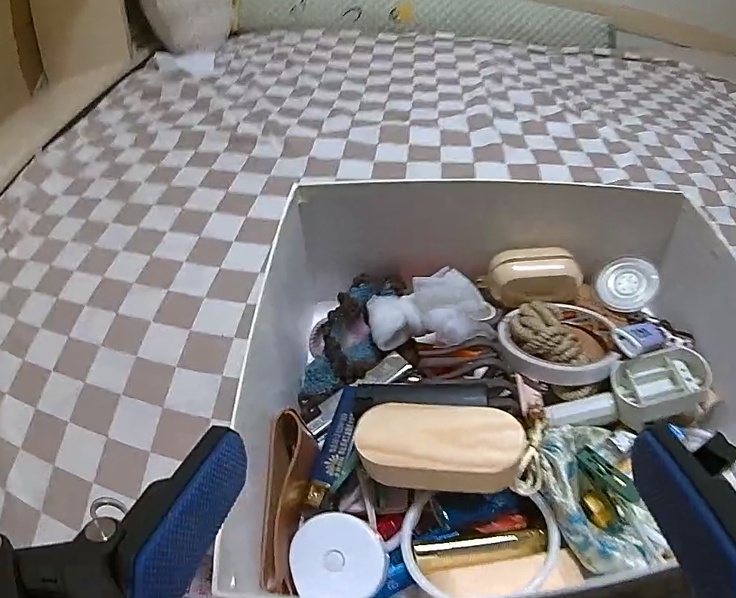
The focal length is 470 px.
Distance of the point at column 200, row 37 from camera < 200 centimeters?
yes
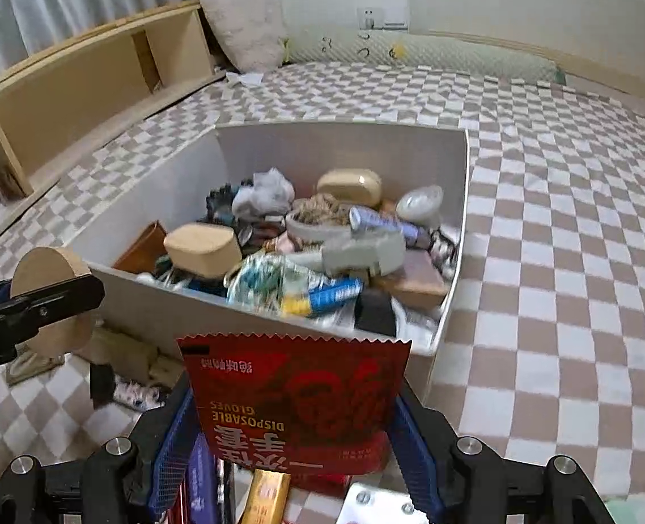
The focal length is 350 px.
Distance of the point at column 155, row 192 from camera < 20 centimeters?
no
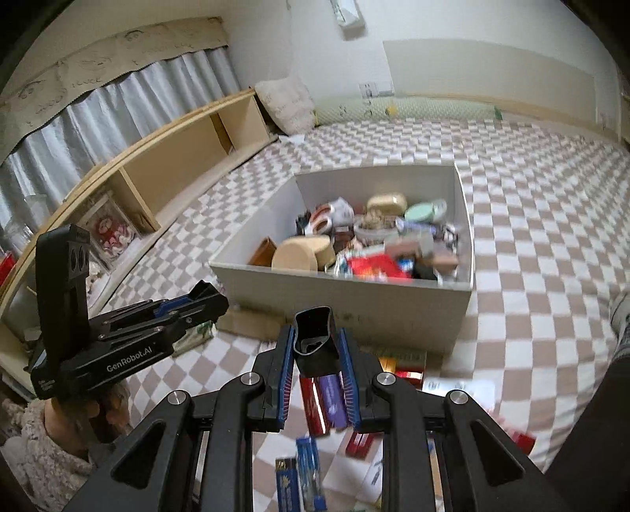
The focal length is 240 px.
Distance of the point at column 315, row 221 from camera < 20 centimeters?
no
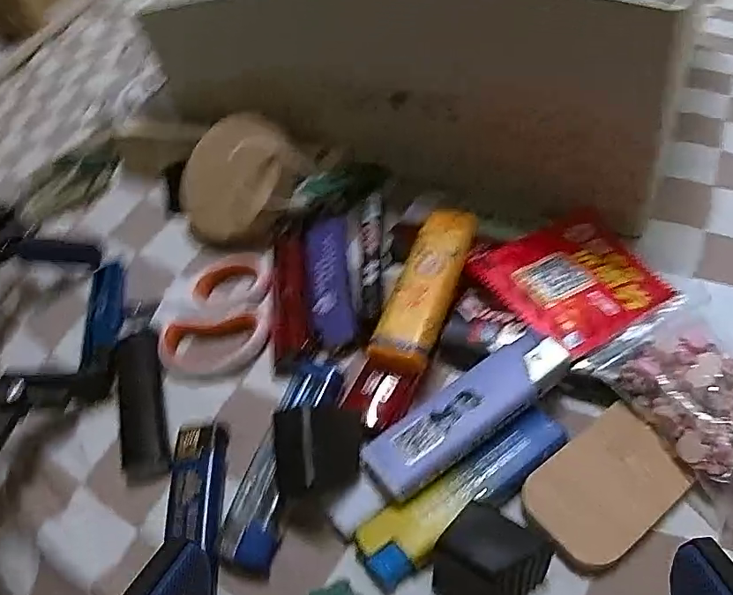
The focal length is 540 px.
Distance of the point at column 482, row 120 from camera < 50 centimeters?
yes
